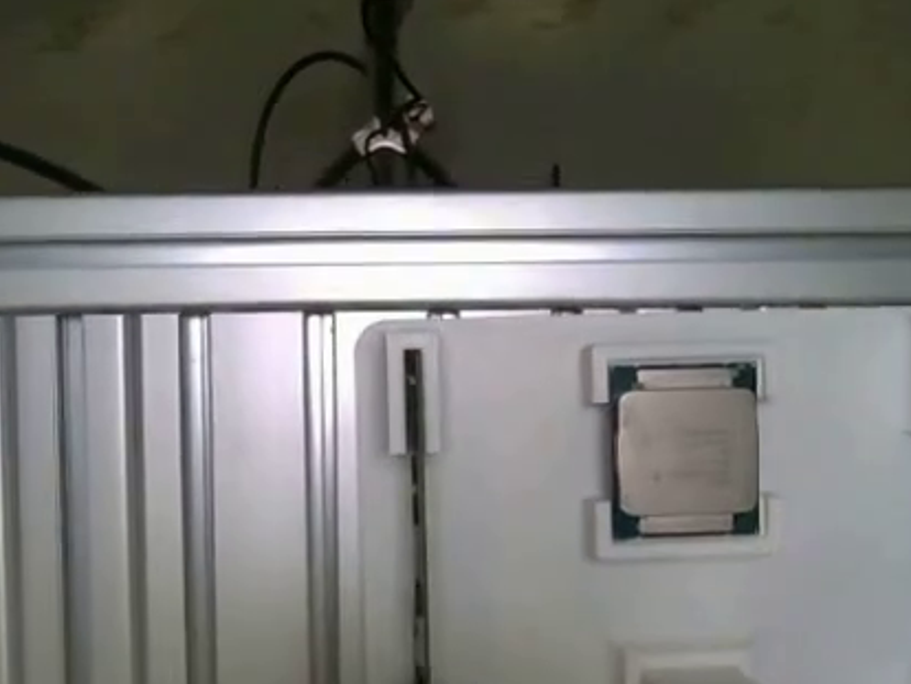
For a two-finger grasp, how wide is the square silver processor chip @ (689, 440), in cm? Around 4.2 cm
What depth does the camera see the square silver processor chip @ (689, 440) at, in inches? Around 10.1 in
